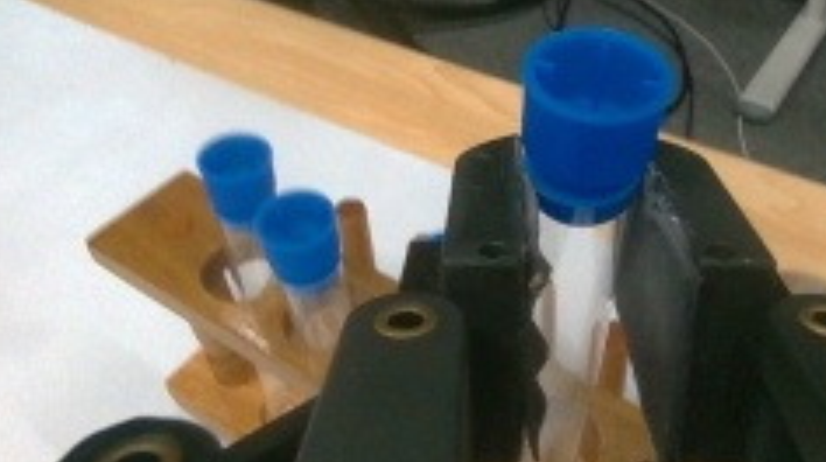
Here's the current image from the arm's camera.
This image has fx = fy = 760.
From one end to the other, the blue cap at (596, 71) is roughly 1.8 cm.
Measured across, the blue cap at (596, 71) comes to 1.2 cm.
